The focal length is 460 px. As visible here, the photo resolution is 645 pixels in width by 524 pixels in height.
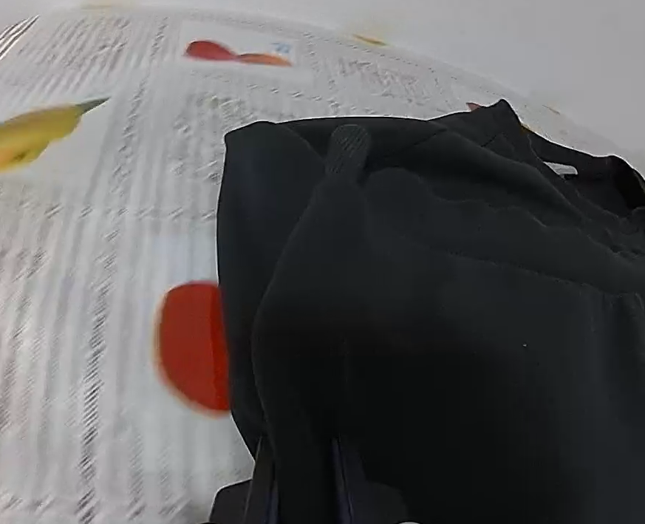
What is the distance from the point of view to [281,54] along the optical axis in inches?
12.92

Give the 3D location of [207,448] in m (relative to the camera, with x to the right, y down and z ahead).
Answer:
(-0.034, 0.054, 0.122)

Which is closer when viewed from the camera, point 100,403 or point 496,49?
point 100,403

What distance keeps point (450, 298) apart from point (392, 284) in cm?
2.4

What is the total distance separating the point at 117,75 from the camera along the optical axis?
0.810 feet

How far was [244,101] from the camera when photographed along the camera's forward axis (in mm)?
260

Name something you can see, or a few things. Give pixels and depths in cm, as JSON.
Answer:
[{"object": "black shirt", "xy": [533, 373], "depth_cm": 15.7}, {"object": "fruit-print table cover", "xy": [16, 278], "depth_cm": 13.8}]

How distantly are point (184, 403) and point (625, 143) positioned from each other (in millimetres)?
668

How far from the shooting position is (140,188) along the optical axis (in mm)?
185

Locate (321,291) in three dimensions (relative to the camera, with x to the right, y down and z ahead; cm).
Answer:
(0.0, 0.9, 14.3)

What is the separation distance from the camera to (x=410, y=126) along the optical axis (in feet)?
0.77

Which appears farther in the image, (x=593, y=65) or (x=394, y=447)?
(x=593, y=65)

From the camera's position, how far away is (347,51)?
0.37 meters

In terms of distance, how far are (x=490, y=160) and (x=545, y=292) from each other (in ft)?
0.30

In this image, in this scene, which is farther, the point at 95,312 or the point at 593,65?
the point at 593,65

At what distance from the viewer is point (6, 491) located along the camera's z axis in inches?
3.63

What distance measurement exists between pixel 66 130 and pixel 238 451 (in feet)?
0.58

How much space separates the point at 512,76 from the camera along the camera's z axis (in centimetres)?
45.7
